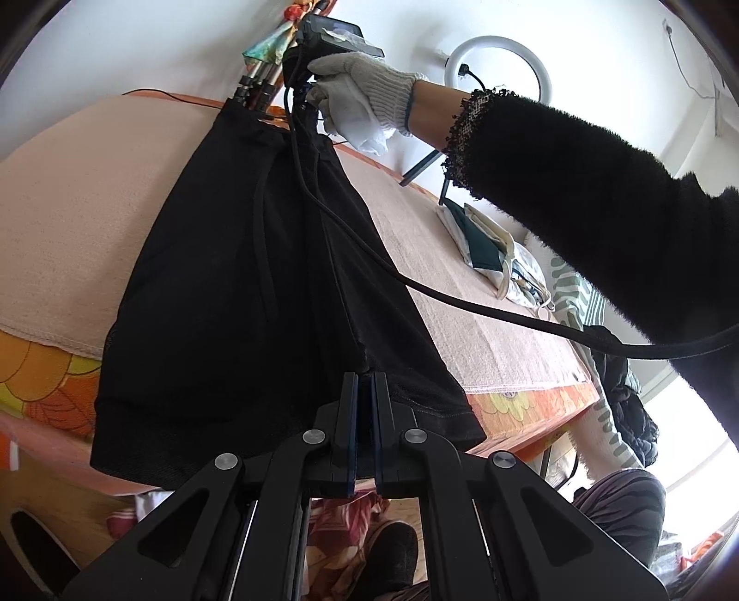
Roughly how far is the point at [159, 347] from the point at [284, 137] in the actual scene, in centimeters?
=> About 35.3 cm
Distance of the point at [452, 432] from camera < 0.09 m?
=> No
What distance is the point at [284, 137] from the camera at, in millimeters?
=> About 340 mm
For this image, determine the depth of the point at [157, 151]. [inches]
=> About 8.2 in
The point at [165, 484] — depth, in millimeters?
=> About 65 mm
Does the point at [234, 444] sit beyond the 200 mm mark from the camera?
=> No
